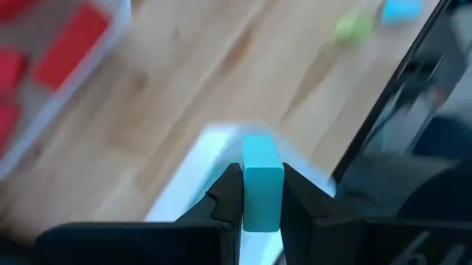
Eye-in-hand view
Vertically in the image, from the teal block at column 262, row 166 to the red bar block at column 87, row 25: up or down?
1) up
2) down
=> 1)
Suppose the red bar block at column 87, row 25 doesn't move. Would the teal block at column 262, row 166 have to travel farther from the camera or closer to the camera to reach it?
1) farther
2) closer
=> 1)
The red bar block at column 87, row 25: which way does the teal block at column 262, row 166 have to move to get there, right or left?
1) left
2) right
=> 1)
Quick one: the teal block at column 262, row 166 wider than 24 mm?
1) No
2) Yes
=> 1)
